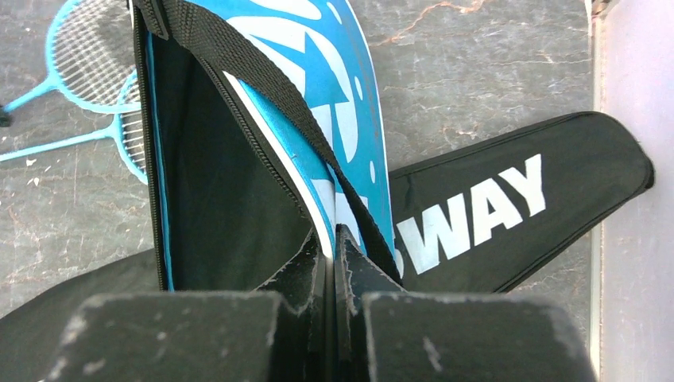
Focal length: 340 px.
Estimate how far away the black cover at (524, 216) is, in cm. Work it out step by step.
True size ≈ 12.7 cm
Edge pixels: (498, 137), (541, 266)
Apparent size = sqrt((541 - 498)^2 + (266 - 137)^2) = 136 px
Depth = focal length * true size / apparent size = 340 * 12.7 / 136 = 31.8 cm
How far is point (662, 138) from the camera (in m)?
0.334
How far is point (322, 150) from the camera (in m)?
0.132
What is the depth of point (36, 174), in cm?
37.5
